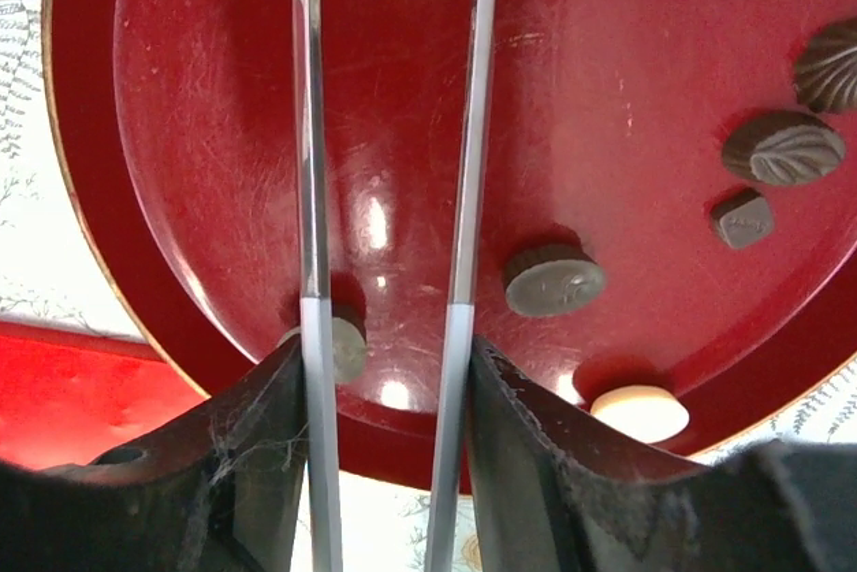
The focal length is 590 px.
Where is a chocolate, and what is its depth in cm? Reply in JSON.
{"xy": [853, 62], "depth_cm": 18.1}
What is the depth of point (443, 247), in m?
0.224
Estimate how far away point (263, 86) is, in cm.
19.4
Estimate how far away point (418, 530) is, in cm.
30.5
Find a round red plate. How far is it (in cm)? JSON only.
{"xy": [647, 54], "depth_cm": 19.3}
